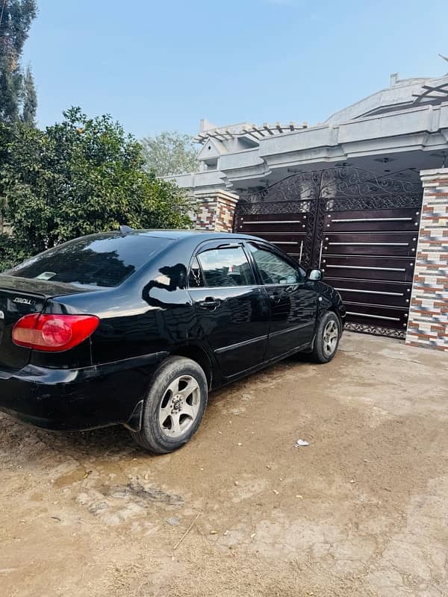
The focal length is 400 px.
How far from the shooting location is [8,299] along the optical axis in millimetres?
2283

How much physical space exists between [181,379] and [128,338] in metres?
0.53

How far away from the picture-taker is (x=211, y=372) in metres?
2.99

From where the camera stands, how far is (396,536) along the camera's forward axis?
1913mm

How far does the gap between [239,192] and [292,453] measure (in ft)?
33.4

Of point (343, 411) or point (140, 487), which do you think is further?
point (343, 411)

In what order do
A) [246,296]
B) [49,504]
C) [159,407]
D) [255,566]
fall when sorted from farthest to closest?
[246,296], [159,407], [49,504], [255,566]

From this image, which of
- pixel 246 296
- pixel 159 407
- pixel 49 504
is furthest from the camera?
pixel 246 296

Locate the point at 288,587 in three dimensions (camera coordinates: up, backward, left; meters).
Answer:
(-1.16, -1.60, -0.26)

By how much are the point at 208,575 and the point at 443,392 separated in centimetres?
336

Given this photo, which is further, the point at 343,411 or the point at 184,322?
the point at 343,411

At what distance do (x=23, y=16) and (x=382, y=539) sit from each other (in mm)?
26087

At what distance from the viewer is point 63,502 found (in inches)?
83.0

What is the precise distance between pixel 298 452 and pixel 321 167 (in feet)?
25.4

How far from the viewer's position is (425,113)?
7.38 metres

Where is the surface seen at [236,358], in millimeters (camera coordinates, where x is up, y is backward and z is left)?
(-481, -3191, -99)

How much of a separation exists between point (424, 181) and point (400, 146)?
2.09 m

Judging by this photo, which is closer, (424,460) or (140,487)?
(140,487)

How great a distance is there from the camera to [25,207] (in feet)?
19.2

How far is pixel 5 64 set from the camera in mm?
19266

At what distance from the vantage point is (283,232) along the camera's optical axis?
795cm

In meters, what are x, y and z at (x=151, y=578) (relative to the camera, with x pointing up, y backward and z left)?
(-1.14, -1.63, 0.29)

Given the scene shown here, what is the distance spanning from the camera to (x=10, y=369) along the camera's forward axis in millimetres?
2221
